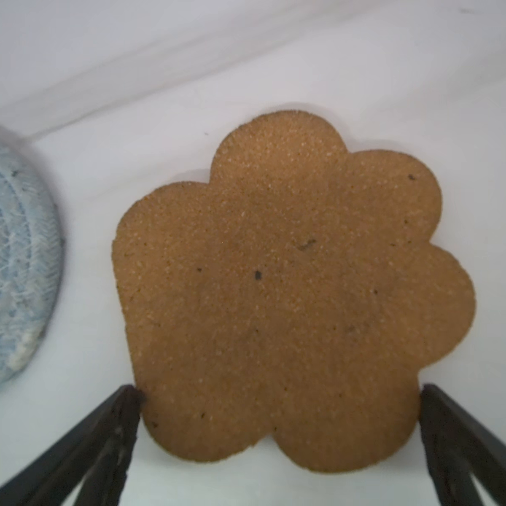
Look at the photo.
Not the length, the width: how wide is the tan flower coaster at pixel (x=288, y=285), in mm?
Approximately 115 mm.
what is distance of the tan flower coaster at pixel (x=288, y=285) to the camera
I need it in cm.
That's 9.6 cm.
